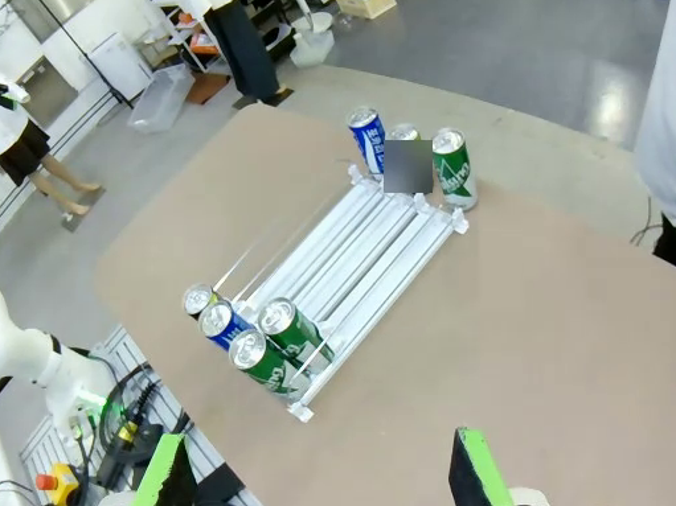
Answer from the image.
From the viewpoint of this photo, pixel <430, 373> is 0.629 m away.
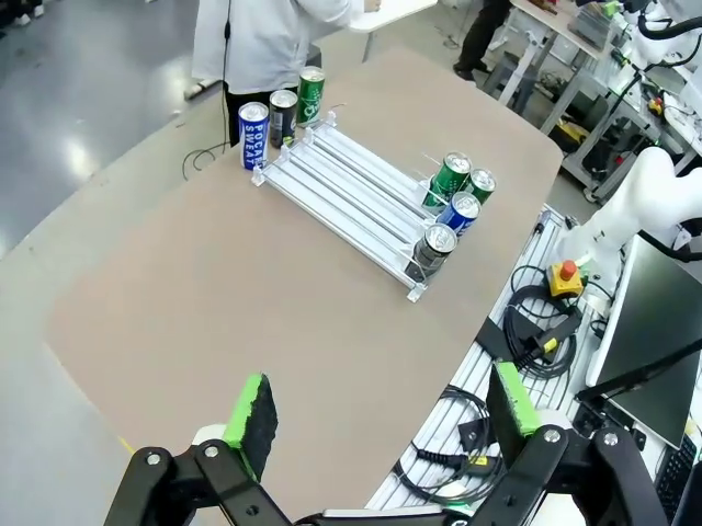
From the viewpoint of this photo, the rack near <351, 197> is 0.752 m away.
